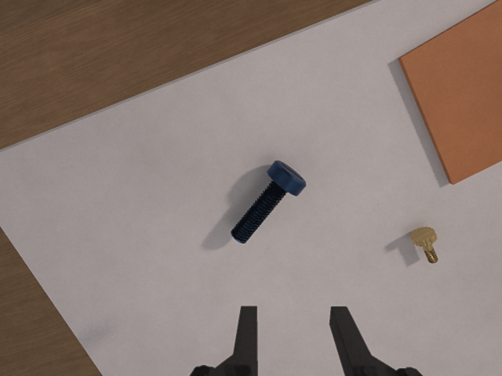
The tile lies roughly 8in from the fingertips.
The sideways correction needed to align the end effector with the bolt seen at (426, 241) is 5in right.
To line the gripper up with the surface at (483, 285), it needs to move 7in right.
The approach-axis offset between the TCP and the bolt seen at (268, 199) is 4in.
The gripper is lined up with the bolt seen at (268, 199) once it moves 0in left and 1in up.
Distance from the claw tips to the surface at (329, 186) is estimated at 5in.
